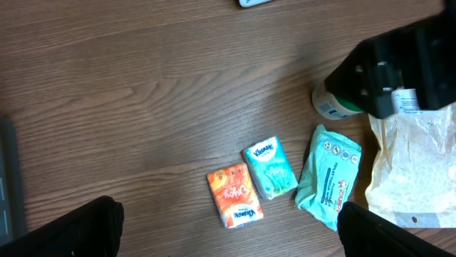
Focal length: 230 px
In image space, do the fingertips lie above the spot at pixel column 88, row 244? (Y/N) Y.
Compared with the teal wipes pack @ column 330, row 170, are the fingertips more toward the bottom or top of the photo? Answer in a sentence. The fingertips are nearer the bottom of the photo than the teal wipes pack @ column 330, row 170.
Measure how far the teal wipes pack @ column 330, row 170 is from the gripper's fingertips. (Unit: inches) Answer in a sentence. The straight-line distance between the gripper tips and the teal wipes pack @ column 330, row 170 is 10.2in.
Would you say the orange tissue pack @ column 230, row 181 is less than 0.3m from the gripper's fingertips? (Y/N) Y
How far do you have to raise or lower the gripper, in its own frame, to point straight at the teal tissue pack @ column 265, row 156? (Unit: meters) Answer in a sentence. The TCP, moving up or down in the gripper's frame to center on the teal tissue pack @ column 265, row 156, needs to go 0.093m down.
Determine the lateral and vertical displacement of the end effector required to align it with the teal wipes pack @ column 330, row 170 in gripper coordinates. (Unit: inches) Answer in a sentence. Aligning the claw with the teal wipes pack @ column 330, row 170 in the tool frame takes 5.4in to the right and 4.6in down.
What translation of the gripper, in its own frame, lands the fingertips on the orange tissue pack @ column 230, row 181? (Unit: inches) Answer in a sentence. The TCP reaches the orange tissue pack @ column 230, row 181 after a tool-frame translation of 0.1in to the right, 4.6in down and 6.4in forward.
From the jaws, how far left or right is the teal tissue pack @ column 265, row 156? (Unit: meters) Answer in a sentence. Compared with the fingertips, the teal tissue pack @ column 265, row 156 sits off to the side by 0.047m to the right.
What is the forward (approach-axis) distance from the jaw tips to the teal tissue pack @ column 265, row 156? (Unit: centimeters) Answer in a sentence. The along-axis distance from the fingertips to the teal tissue pack @ column 265, row 156 works out to 18.5cm.
